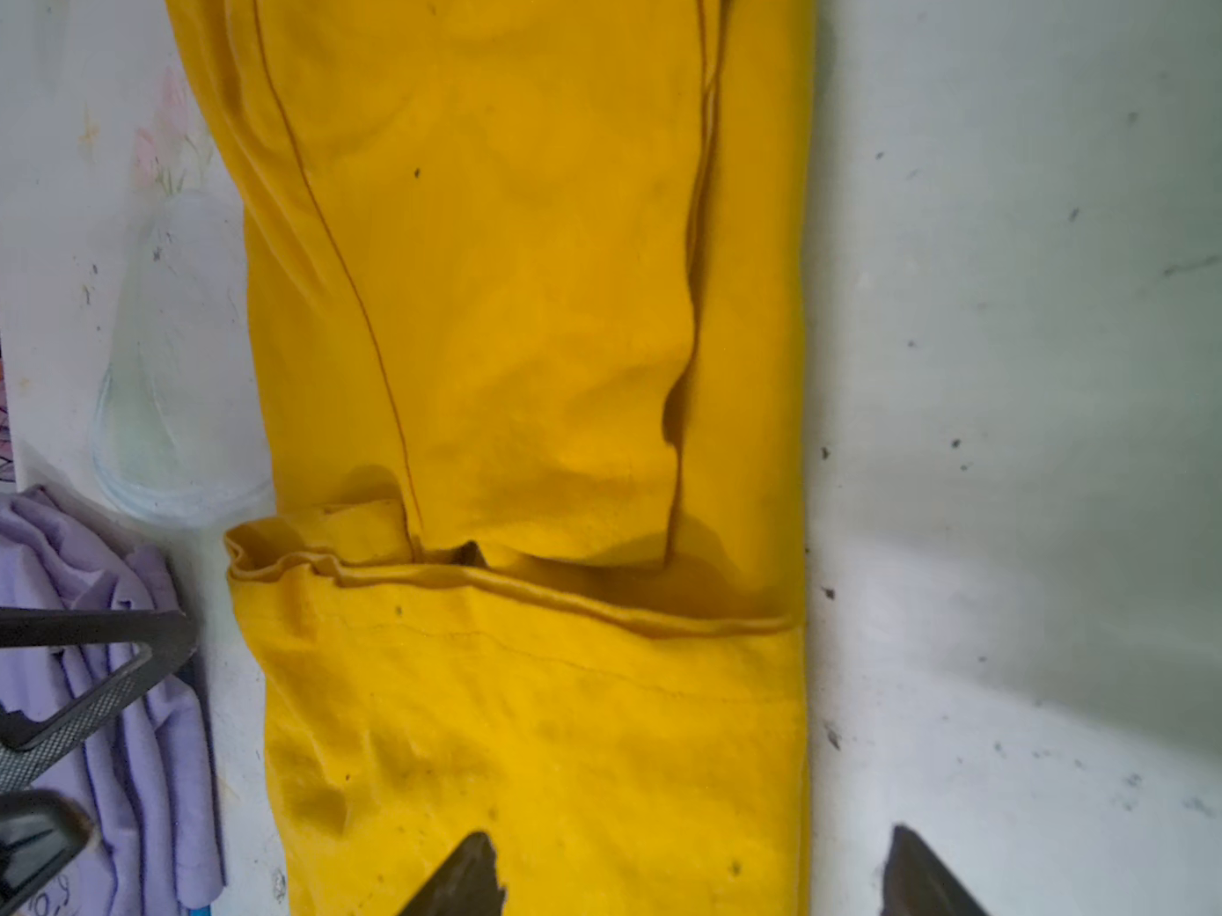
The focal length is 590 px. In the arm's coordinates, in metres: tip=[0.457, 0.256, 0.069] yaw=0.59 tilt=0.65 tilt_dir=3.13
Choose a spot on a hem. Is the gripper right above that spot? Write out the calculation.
Hem: at (520, 588)
Going straight down, the gripper lands at: (778, 758)
Error right in the picture ~ -0.072 m
Error up in the picture ~ 0.028 m
Picture right, in the arm's axes = (cos(yaw), sin(yaw)) = (cos(0.59), sin(0.59)) = (0.831, 0.556)
Picture up, in the arm's axes = (-sin(yaw), cos(yaw)) = (-0.556, 0.831)
Move = error right * picture right + error up * picture up = -0.072 * (0.831, 0.556) + 0.028 * (-0.556, 0.831) = (-0.075, -0.017) m
Target = tip + move = (0.457, 0.256) + (-0.075, -0.017) = (0.382, 0.239) m
Length of the move = sqrt((-0.075)**2 + (-0.017)**2) = 0.077 m
Lined up (within 0.02 m)? 0.077 >= 0.02, so no
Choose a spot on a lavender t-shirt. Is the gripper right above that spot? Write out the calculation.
Lavender t-shirt: at (179, 780)
Going straight down, the gripper lands at: (778, 758)
Error right in the picture ~ -0.322 m
Error up in the picture ~ -0.094 m
Picture right, in the arm's axes = (cos(yaw), sin(yaw)) = (cos(0.59), sin(0.59)) = (0.831, 0.556)
Picture up, in the arm's axes = (-sin(yaw), cos(yaw)) = (-0.556, 0.831)
Move = error right * picture right + error up * picture up = -0.322 * (0.831, 0.556) + (-0.094) * (-0.556, 0.831) = (-0.215, -0.257) m
Target = tip + move = (0.457, 0.256) + (-0.215, -0.257) = (0.242, -0.001) m
Length of the move = sqrt((-0.215)**2 + (-0.257)**2) = 0.335 m
Lined up (within 0.02 m)? 0.335 >= 0.02, so no
